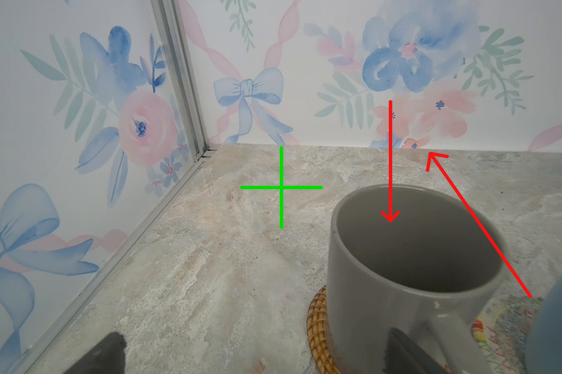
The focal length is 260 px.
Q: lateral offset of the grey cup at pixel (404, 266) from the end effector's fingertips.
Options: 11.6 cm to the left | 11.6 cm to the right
11.6 cm to the right
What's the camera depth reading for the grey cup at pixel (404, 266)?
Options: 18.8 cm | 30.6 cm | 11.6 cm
18.8 cm
